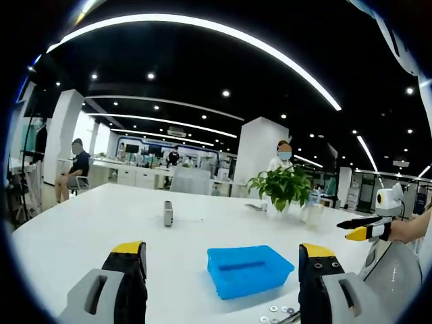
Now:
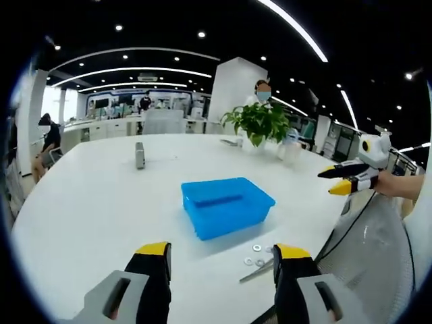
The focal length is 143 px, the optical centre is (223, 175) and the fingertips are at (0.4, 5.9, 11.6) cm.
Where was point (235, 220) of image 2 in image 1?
[255, 284]
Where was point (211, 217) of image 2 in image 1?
[233, 280]
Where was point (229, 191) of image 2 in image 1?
[252, 257]
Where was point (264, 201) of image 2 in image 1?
[285, 267]
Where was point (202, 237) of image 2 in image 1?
[223, 297]
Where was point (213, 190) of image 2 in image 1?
[237, 256]
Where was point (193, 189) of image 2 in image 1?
[218, 254]
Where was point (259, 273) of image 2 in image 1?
out of view
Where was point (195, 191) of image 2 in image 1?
[220, 256]
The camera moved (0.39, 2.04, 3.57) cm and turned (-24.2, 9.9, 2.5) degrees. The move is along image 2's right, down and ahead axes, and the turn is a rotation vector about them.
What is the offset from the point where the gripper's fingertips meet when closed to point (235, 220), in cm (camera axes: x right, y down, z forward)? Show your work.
Same point in image 1: (255, 284)
Lens distortion: too large to triangulate
Depth ≈ 23.8 cm
Right of the camera ≈ 2.0 cm
Down from the camera ≈ 7.8 cm
From the fingertips = (right, down, depth) - fingertips = (2.0, 7.8, 23.8) - (0.4, 5.9, 11.6) = (1.6, 1.9, 12.2) cm
If I closed now, would that point be between the fingertips? no
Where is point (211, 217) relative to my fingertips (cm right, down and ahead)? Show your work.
Same point in image 1: (233, 280)
Lens distortion: too large to triangulate
Depth ≈ 28.6 cm
Right of the camera ≈ -2.5 cm
Down from the camera ≈ 8.6 cm
From the fingertips = (right, down, depth) - fingertips = (-2.5, 8.6, 28.6) - (0.4, 5.9, 11.6) = (-2.9, 2.7, 17.0) cm
If I closed now, would that point be between the fingertips? no
